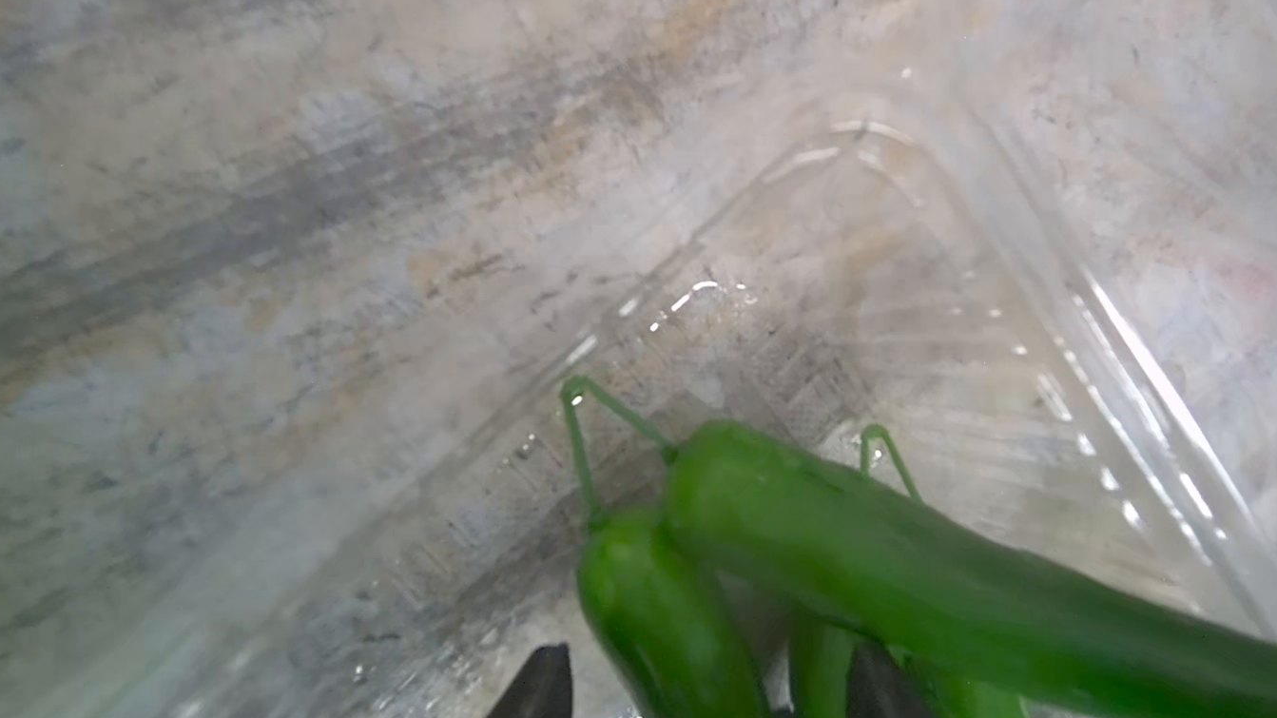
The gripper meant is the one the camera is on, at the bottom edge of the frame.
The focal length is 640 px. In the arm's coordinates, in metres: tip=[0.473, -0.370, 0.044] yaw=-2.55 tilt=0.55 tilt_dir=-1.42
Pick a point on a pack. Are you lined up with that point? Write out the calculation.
Pack: pixel (1193, 379)
Where the gripper would land: (715, 686)
Gap right in the image ≈ 0.127 m
Gap up in the image ≈ 0.039 m
Image right, in the arm's axes = (cos(yaw), sin(yaw)) = (cos(-2.55), sin(-2.55)) = (-0.830, -0.558)
Image up, in the arm's axes = (-sin(yaw), cos(yaw)) = (0.558, -0.830)
Move = gap right * image right + gap up * image up = 0.127 * (-0.830, -0.558) + 0.039 * (0.558, -0.830) = (-0.084, -0.103) m
New position = tip + move = (0.473, -0.370) + (-0.084, -0.103) = (0.389, -0.473) m
Length of the move = sqrt((-0.084)^2 + (-0.103)^2) = 0.133 m
Lined up (within 0.02 m)? 0.133 >= 0.02, so no
